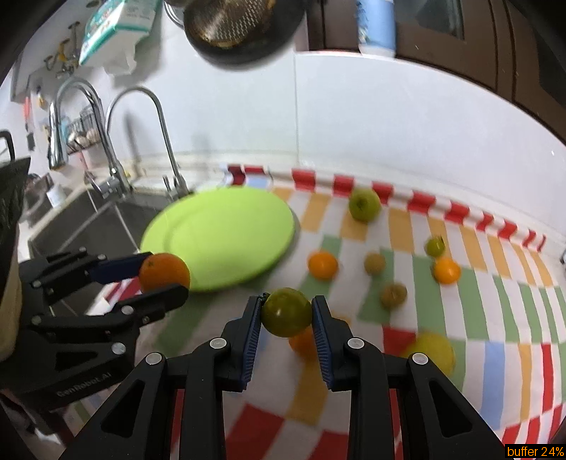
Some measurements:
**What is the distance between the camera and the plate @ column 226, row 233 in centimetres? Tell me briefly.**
I'd say 30.1 cm.

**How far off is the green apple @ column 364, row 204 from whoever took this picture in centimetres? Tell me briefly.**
It's about 28.9 cm away.

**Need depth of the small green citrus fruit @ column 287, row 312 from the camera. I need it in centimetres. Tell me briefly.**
10.3 cm from the camera.

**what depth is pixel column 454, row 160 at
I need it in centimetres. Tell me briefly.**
Looks like 26.3 cm.

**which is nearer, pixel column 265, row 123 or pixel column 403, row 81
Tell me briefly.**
Pixel column 403, row 81, it seems.

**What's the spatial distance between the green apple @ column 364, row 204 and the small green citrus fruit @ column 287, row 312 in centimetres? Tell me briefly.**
About 23.0 cm, straight-line.

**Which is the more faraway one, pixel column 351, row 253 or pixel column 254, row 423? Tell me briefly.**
The more distant is pixel column 351, row 253.

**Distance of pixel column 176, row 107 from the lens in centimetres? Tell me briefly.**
39.1 cm.

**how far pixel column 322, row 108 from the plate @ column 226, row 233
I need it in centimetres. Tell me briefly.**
I'd say 24.5 cm.

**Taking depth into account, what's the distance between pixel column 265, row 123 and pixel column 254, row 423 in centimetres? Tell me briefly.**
41.9 cm or so.

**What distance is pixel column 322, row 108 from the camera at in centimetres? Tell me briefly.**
Depth: 30.9 cm.

